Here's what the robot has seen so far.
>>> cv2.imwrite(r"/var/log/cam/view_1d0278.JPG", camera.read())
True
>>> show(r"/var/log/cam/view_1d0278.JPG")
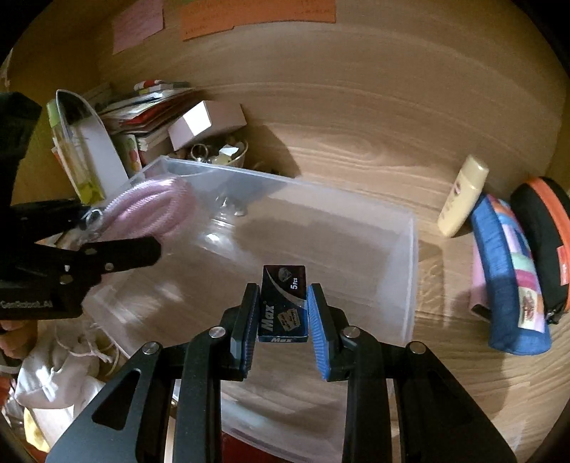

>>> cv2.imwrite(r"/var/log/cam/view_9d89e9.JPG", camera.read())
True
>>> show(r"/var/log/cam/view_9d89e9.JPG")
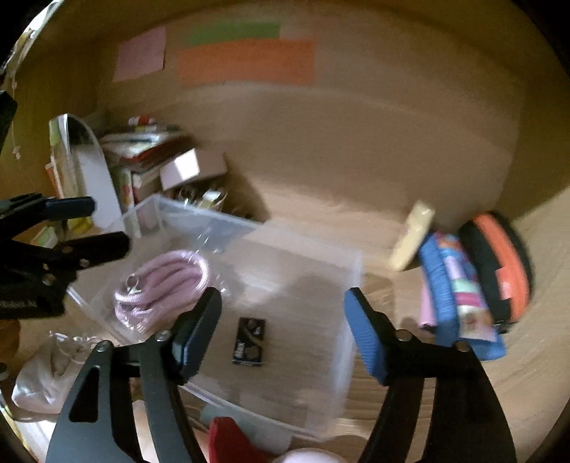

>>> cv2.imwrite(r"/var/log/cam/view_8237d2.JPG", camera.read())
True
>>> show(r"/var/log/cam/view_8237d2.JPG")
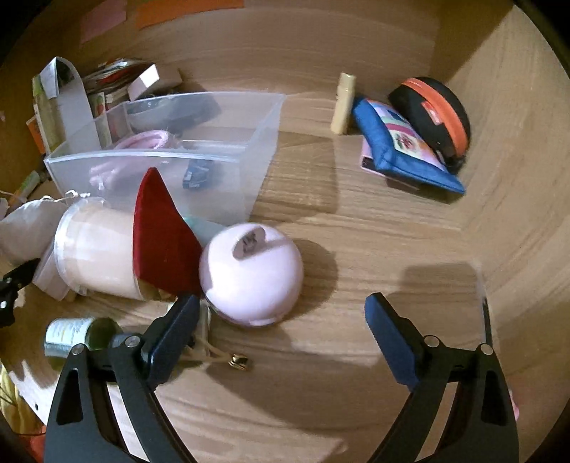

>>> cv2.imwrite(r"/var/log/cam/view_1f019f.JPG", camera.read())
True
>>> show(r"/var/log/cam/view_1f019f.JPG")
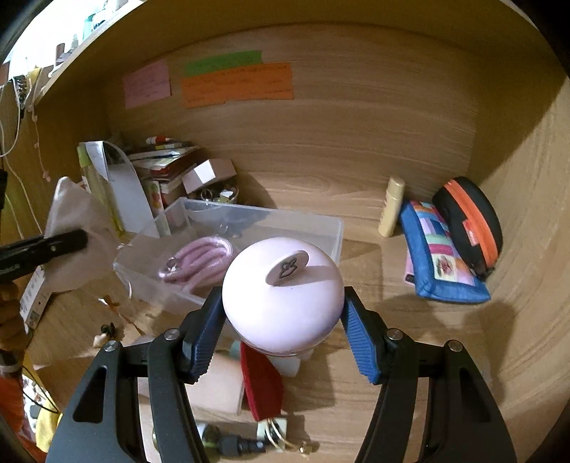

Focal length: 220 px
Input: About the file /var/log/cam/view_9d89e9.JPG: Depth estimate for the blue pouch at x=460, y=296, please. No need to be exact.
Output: around 0.17 m
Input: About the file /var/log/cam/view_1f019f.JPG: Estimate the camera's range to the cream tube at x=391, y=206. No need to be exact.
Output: around 0.31 m
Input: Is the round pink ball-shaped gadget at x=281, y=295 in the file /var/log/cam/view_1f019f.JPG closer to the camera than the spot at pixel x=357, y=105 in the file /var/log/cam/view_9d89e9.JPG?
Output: yep
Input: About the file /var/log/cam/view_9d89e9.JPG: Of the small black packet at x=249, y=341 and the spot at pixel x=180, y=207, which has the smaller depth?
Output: the small black packet at x=249, y=341
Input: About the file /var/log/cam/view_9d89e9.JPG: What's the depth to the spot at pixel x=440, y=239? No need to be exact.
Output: around 0.24 m
